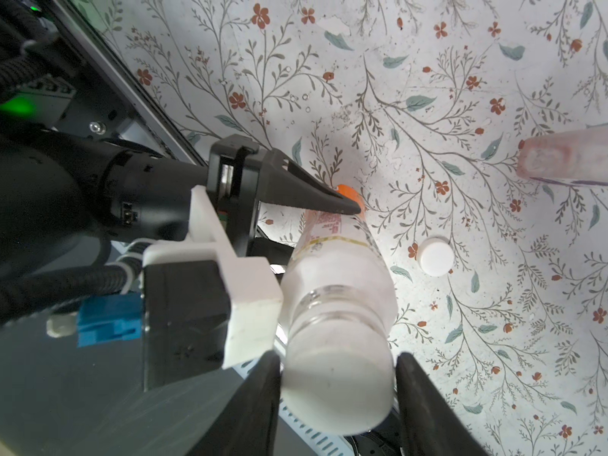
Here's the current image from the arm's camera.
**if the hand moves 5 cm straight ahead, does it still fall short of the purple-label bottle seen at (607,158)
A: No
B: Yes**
B

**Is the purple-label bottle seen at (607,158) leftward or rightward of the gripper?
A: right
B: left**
A

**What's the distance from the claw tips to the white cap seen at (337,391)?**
0.9 cm

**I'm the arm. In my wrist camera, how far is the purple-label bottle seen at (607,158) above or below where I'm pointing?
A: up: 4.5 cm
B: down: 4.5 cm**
A

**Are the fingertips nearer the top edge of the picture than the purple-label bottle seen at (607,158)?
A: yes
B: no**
B

